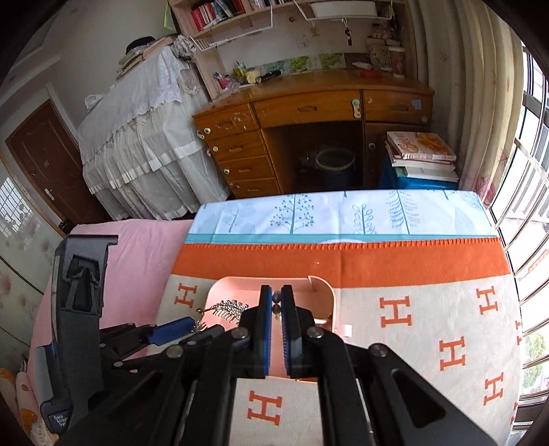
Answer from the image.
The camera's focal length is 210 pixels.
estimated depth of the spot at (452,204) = 301 millimeters
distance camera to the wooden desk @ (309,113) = 807 millimeters
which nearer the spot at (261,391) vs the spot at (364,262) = the spot at (261,391)
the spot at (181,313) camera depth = 327 millimeters
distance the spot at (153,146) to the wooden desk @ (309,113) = 888 millimeters
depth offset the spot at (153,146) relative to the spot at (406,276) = 735 millimeters
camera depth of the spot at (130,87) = 849 millimeters
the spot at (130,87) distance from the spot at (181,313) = 1440 millimeters
